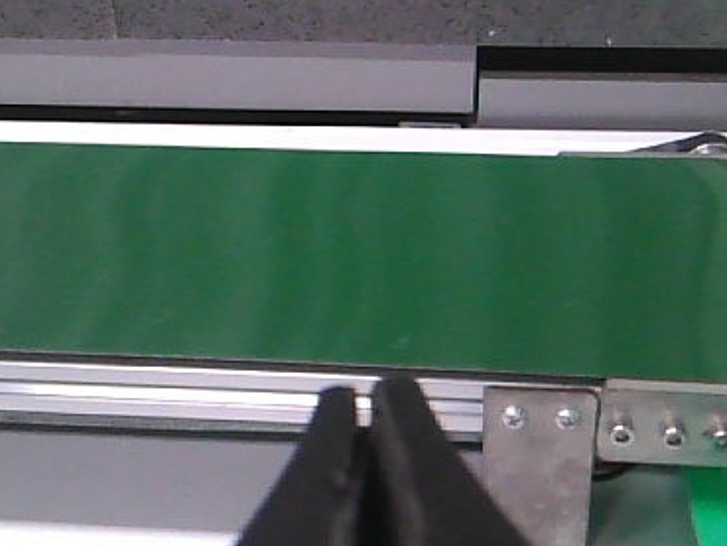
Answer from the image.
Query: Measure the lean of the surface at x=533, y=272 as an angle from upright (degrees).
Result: 89
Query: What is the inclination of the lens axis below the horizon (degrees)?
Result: 34
